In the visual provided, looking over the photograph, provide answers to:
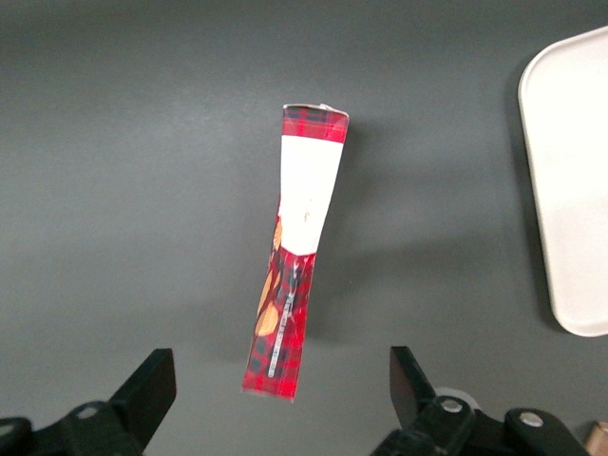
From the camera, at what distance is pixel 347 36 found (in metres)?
0.306

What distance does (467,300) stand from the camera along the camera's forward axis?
35.6cm

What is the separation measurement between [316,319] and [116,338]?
21.2cm

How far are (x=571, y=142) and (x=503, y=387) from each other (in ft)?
0.805

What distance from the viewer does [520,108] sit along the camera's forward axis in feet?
1.018

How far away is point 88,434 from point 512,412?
111 millimetres

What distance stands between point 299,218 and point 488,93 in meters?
0.208

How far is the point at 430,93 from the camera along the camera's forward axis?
1.028 feet

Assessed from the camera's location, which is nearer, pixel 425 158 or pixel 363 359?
pixel 425 158

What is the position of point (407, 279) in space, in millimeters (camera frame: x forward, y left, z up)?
(354, -96, -45)

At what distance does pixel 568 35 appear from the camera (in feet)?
0.977

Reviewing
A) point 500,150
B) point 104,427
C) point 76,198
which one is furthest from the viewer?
point 76,198

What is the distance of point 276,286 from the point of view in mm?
257

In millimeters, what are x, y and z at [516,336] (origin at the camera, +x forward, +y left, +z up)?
(363, -208, -103)

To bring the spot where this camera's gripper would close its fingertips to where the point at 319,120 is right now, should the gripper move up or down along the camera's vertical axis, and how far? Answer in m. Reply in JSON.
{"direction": "up", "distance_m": 0.122}

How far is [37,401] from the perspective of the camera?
408 mm

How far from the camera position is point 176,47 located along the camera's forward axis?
1.032 ft

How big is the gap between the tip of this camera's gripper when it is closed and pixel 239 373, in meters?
0.251

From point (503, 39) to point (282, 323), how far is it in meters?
0.288

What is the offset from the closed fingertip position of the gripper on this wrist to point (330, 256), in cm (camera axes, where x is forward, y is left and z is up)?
(18.9, -3.4, 2.9)

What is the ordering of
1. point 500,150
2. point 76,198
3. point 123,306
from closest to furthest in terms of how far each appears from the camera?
point 500,150, point 76,198, point 123,306

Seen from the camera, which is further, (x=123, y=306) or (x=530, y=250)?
(x=123, y=306)

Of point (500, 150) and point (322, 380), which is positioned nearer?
point (500, 150)

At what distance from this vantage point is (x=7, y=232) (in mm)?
362

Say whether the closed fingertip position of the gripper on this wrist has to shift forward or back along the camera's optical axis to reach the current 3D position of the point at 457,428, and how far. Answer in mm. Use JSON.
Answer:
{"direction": "back", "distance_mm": 70}

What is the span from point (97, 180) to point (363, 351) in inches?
12.14

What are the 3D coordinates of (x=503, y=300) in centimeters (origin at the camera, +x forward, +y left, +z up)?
(35.4, -19.0, -6.6)
